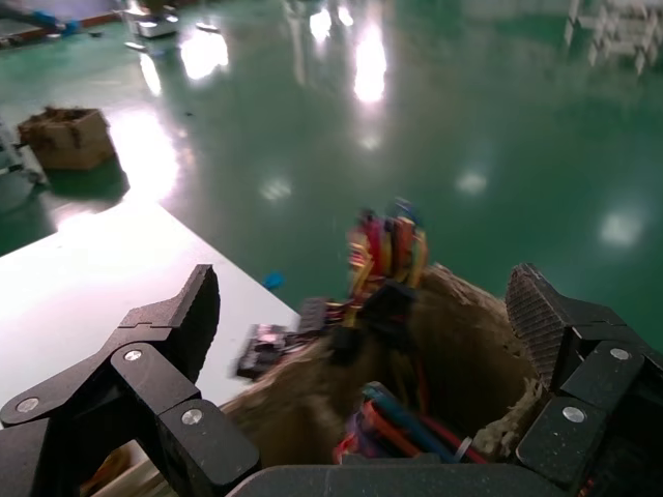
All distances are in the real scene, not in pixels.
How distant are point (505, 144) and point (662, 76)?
156.7 centimetres

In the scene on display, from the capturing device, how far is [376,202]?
2111mm

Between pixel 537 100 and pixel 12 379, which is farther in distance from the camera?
pixel 537 100

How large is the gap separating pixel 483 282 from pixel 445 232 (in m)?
0.320

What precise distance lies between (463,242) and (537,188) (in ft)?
1.863

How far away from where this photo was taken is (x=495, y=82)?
3.215 meters

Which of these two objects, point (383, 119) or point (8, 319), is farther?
point (383, 119)

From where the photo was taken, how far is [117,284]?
71.5 cm

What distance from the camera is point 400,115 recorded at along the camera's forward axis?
9.375 ft

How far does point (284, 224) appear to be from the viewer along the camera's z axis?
79.70 inches

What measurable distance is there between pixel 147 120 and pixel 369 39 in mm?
2312

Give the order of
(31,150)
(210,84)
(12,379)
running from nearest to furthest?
(12,379) < (31,150) < (210,84)

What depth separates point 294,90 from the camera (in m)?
3.377

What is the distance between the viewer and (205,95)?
344.4 centimetres

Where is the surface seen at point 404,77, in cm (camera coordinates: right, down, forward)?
(55.3, -129.9, 343.3)

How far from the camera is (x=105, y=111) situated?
132.04 inches

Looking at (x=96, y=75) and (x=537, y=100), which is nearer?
(x=537, y=100)

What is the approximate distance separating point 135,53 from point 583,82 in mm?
4144

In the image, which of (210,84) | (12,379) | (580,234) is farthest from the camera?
(210,84)

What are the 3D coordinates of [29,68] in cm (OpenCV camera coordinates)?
(-302.6, -180.1, 450.3)

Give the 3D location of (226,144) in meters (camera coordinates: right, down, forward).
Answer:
(-0.631, -0.625, 2.719)

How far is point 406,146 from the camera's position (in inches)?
99.34

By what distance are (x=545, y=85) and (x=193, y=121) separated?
2418 mm
